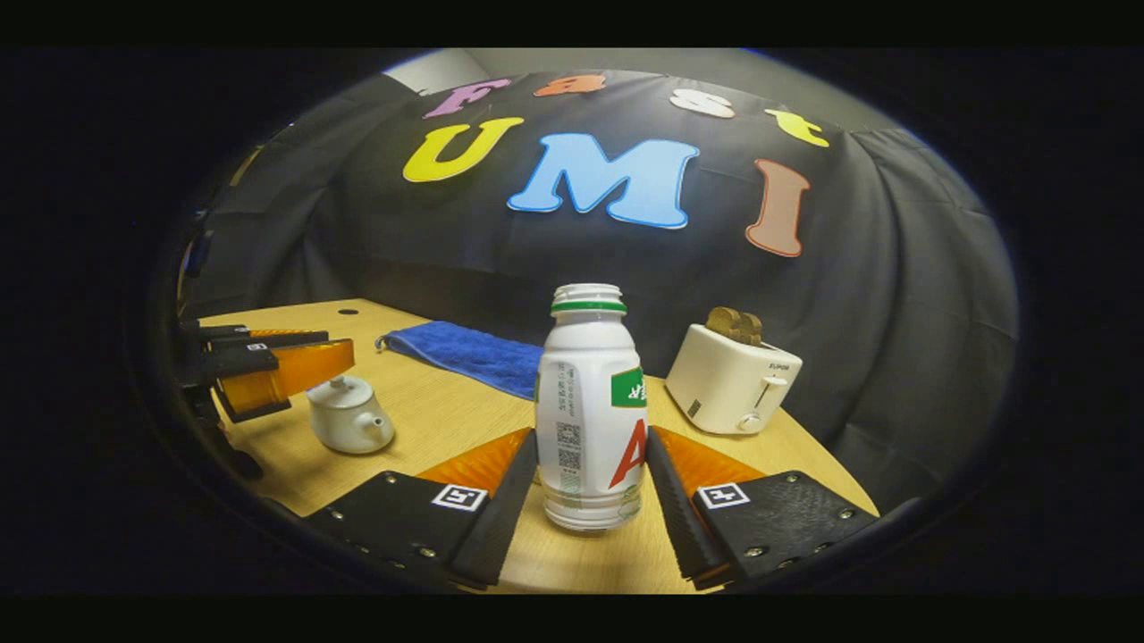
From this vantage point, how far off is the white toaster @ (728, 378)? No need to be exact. That's 322 mm.
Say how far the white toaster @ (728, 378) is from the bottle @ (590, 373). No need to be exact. Close to 276 mm.
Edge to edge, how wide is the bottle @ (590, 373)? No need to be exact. It measures about 51 mm.
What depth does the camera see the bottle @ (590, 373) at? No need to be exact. Looks like 123 mm.
